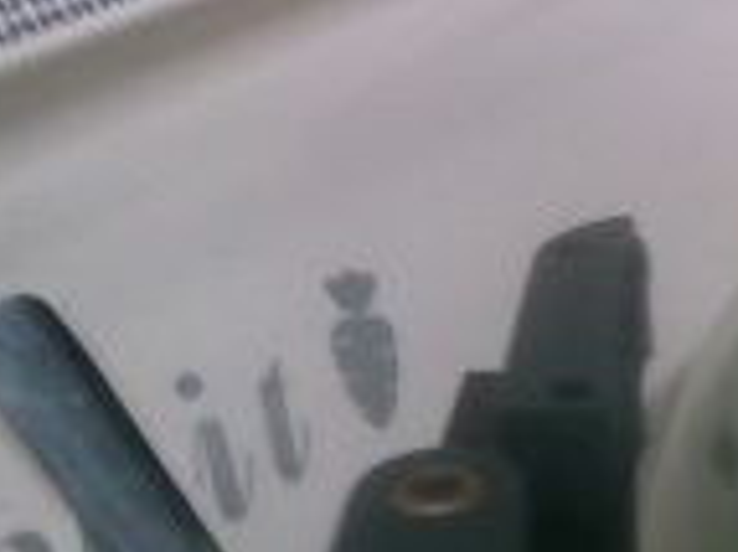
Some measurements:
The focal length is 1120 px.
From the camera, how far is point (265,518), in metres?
0.139m

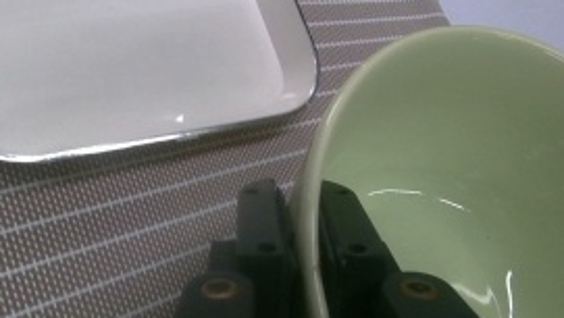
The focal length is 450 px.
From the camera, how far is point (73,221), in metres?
0.144m

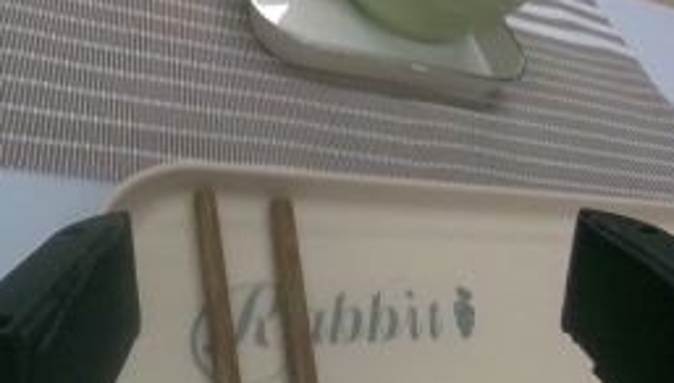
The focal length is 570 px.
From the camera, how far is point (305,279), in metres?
0.183m

